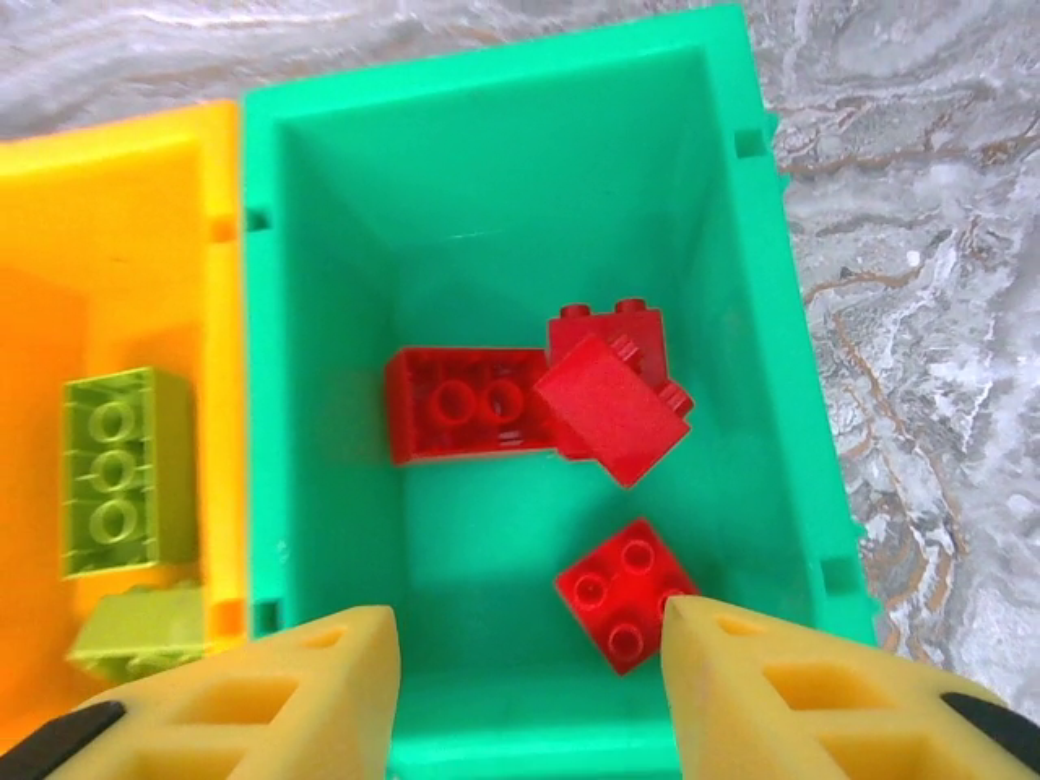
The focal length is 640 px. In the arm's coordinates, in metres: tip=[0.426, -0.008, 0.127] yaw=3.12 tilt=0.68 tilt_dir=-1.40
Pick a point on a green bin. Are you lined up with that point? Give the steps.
Green bin: pixel (488, 195)
Where the gripper would land if it went straight down: (577, 584)
Gap right in the picture ≈ -0.020 m
Gap up in the picture ≈ 0.111 m
Picture right, in the arm's axes = (cos(yaw), sin(yaw)) = (cos(3.12), sin(3.12)) = (-1.000, 0.022)
Picture up, in the arm's axes = (-sin(yaw), cos(yaw)) = (-0.022, -1.000)
Move = gap right × picture right + gap up × picture up = -0.020 × (-1.000, 0.022) + 0.111 × (-0.022, -1.000) = (0.018, -0.111) m
Target = tip + move = (0.426, -0.008) + (0.018, -0.111) = (0.444, -0.119) m
Distance to move = √(0.018² + (-0.111)²) = 0.112 m
Lined up (within 0.02 m)? 0.112 ≥ 0.02, so no
